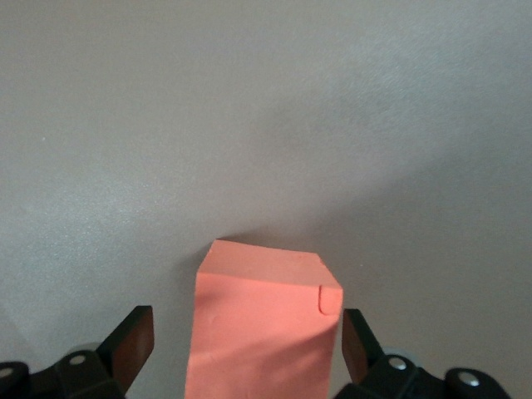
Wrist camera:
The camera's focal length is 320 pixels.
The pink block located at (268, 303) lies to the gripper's right.
